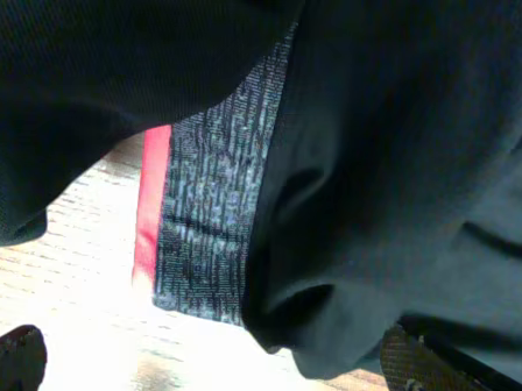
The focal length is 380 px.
Query: Distance the end effector must still advance to draw level with the dark cloth near 420,225?
Options: 18 cm | 10 cm | 5 cm
Result: 5 cm
Query: For alignment with the dark cloth near 420,225, is a rightward move of the end effector required?
Options: Yes | No
Result: Yes
